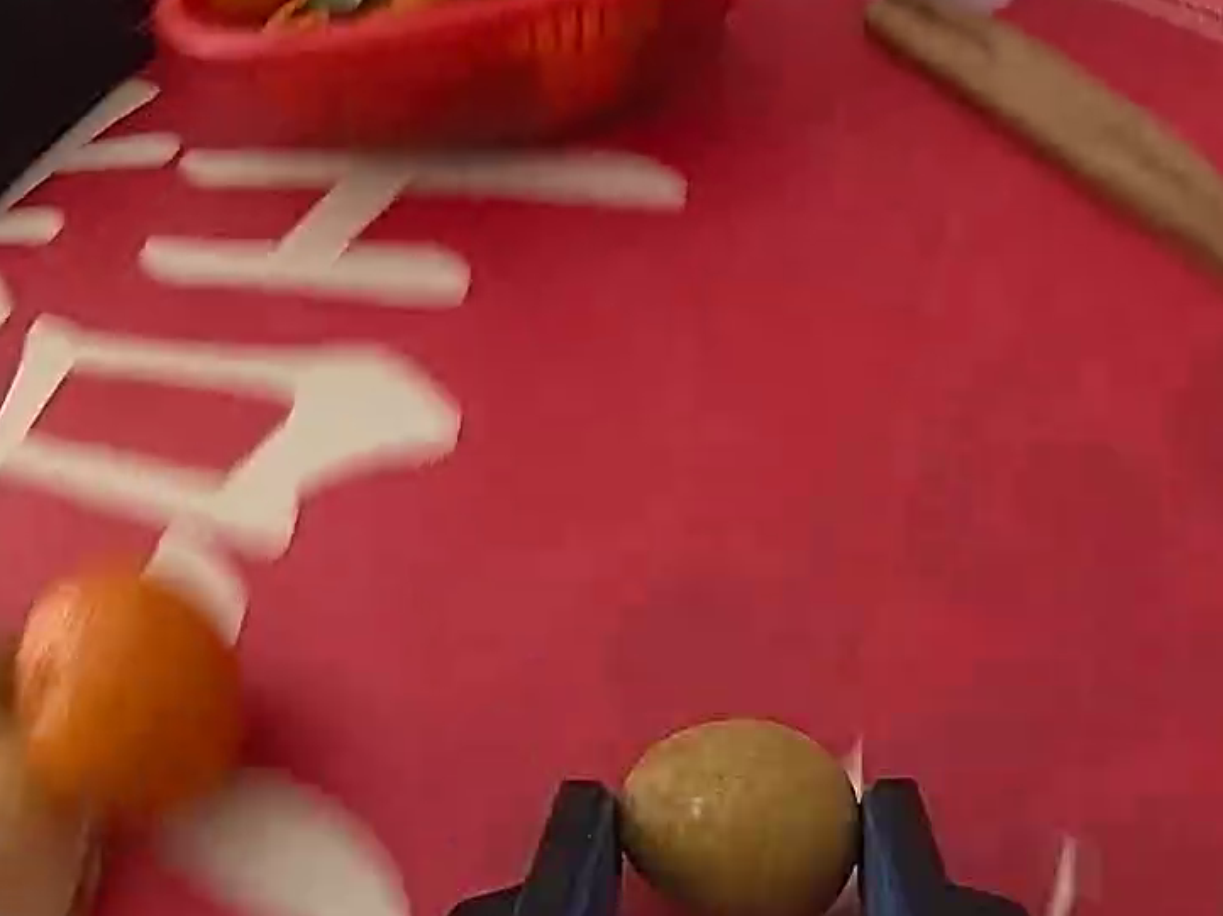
**Would moving the brownish round fruit at pixel [742, 818] a bit to the left, as the camera sees it, bring it sideways closer to the orange at pixel [121, 673]?**
yes

**Which direction should the orange at pixel [121, 673] be nudged, right or left, to bring it sideways toward the brownish round fruit at pixel [742, 818] in the picture?**
right

**If the image is read out row by row starting from the top, is the brownish round fruit at pixel [742, 818] reached after the orange at pixel [121, 673]?**
yes

